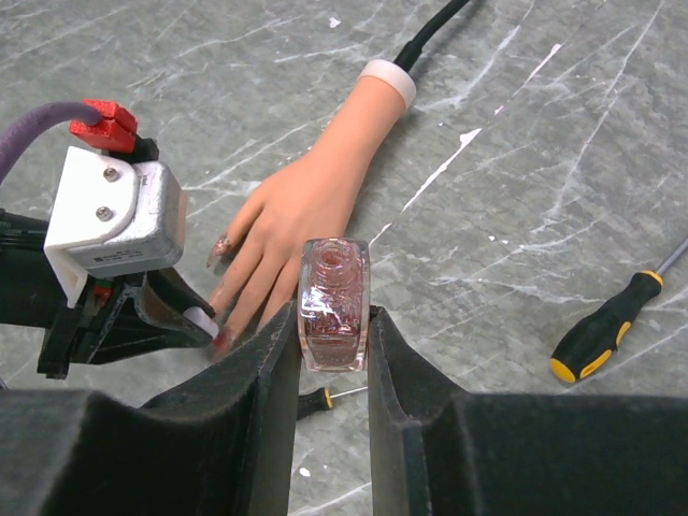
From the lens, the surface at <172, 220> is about 195 millimeters away.
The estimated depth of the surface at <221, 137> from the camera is 430 millimeters.
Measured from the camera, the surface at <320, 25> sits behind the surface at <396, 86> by 80 millimeters.
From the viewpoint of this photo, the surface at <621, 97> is 387 millimeters away.
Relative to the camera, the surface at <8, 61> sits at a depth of 492 millimeters.
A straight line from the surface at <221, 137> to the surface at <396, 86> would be 167 millimeters long.
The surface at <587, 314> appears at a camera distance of 343 millimeters.
